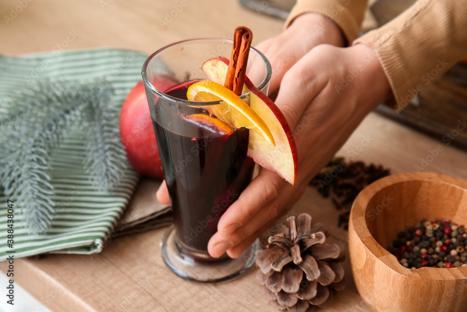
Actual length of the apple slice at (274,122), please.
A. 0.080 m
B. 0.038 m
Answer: A
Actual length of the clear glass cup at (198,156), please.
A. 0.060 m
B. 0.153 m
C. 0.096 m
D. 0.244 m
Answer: B
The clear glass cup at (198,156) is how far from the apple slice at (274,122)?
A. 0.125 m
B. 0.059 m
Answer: B
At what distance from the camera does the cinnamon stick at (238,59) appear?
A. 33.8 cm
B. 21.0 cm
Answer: A
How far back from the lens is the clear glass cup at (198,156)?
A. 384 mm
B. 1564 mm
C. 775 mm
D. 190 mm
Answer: A
